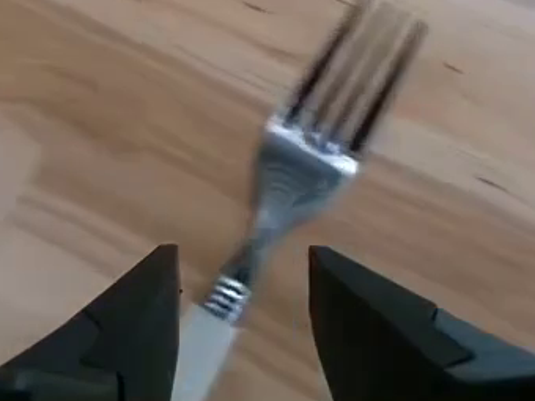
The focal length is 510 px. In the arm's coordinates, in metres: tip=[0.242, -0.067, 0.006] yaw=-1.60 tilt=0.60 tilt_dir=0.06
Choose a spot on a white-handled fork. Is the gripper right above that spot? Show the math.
White-handled fork: pixel (310, 129)
Spot straight below the gripper: (248, 268)
Offset right in the picture ≈ 0.017 m
Offset up in the picture ≈ 0.037 m
Picture right, in the arm's axes = (cos(yaw), sin(yaw)) = (cos(-1.60), sin(-1.60)) = (-0.029, -1.000)
Picture up, in the arm's axes = (-sin(yaw), cos(yaw)) = (1.000, -0.029)
Move = offset right · picture right + offset up · picture up = 0.017 · (-0.029, -1.000) + 0.037 · (1.000, -0.029) = (0.037, -0.018) m
New position = tip + move = (0.242, -0.067) + (0.037, -0.018) = (0.279, -0.085) m
Length of the move = √(0.037² + (-0.018)²) = 0.041 m
Lined up (within 0.02 m)? 0.041 ≥ 0.02, so no
